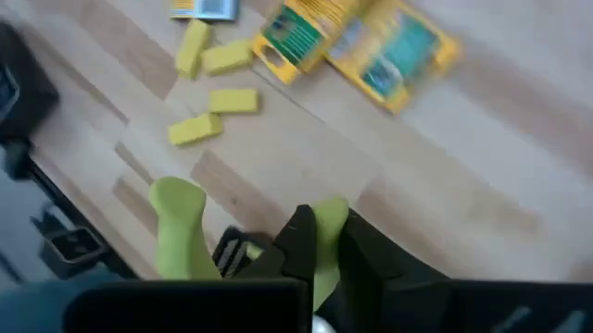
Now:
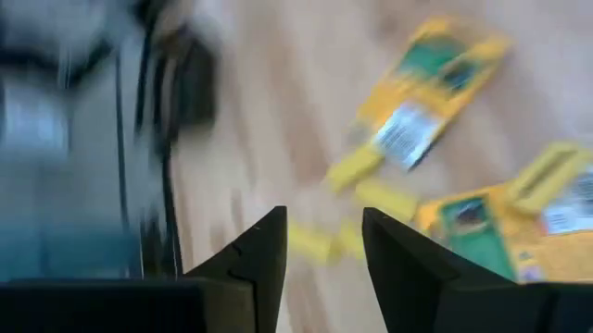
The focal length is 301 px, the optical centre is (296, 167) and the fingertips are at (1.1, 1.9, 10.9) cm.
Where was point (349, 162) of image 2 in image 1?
[187, 44]
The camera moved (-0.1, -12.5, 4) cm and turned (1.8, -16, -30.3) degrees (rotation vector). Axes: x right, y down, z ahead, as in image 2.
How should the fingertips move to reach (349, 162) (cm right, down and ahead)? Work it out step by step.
Match in image 1: (187, 44)
Lens distortion: small
Corrected for the turn = (187, 44) rotated by (-1.8, 16, 30.3) degrees = (342, 43)
Parallax in y = 43 - 162 = -119 px
Pixels from centre = 43 - 167 = -124 px
Depth = (focal length * move down - pixels from centre * move ahead) / parallax = (301 * (-12.5) - (-124) * 4) / (-119) = (-3762.5 - (-496)) / (-119) = -3266.5 / (-119) = 27.4 cm
Right of the camera = (x - centre x) * depth / focal length = (349 - 296) * 27.4 / 301 = 4.8 cm
Down from the camera = (y - centre y) * depth / focal length = (162 - 167) * 27.4 / 301 = -0.5 cm
From the fingertips = (right, down, depth) - fingertips = (4.8, -0.5, 27.4) - (1.1, 1.9, 10.9) = (3.7, -2.4, 16.5) cm
Would the fingertips close on that exact spot? no
